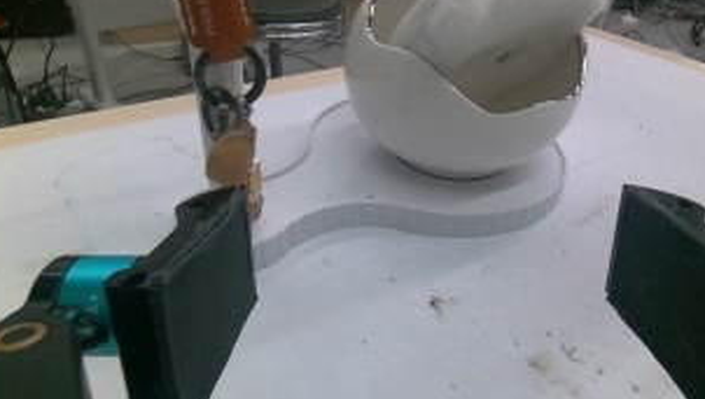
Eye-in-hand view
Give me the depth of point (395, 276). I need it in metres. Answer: Looks like 0.242 metres.
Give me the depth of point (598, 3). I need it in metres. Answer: Looks like 0.249 metres.
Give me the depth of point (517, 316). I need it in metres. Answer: Looks like 0.222 metres.
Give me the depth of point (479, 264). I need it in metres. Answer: Looks like 0.251 metres.
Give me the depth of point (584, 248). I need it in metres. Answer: Looks like 0.266 metres.
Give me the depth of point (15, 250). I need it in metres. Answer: Looks like 0.245 metres.
